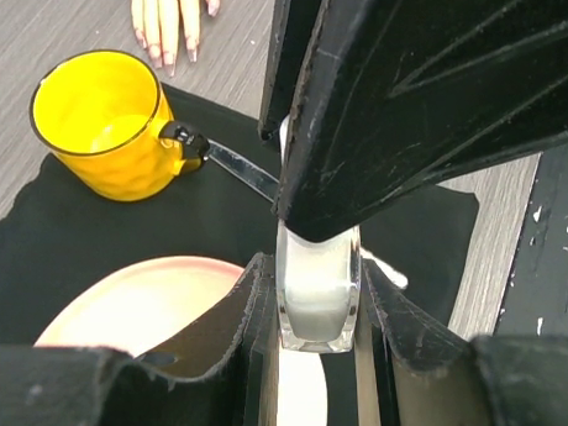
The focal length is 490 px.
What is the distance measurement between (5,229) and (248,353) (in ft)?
1.264

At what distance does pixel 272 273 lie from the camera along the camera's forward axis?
0.130 meters

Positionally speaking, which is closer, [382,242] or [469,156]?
[469,156]

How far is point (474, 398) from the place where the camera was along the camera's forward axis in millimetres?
38

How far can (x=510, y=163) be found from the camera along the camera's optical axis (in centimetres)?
40.7

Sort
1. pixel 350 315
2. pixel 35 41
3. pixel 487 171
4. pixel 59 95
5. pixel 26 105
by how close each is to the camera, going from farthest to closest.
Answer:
pixel 35 41 > pixel 26 105 > pixel 487 171 > pixel 59 95 > pixel 350 315

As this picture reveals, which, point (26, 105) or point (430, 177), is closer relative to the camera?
point (430, 177)

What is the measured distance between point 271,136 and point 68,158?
0.869 feet

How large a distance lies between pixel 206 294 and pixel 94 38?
286mm

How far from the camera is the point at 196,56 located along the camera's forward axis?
460 mm

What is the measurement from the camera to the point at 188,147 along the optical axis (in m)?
0.344

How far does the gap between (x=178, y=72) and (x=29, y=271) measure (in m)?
0.214

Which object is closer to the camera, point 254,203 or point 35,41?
point 254,203

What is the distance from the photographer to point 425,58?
0.200 ft

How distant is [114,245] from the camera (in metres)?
0.387

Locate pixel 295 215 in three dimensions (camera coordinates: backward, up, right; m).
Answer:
(-0.089, 0.000, 0.002)

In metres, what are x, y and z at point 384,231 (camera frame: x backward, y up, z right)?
(-0.377, -0.015, 0.080)

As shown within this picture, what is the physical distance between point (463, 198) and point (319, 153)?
0.335 metres

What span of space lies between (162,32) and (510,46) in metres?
0.447

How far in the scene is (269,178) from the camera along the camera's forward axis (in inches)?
15.83

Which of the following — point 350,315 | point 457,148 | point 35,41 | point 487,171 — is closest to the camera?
point 457,148

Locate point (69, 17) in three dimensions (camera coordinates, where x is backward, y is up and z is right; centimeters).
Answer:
(-49.3, 19.3, -21.0)

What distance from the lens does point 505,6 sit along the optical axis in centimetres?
5.7
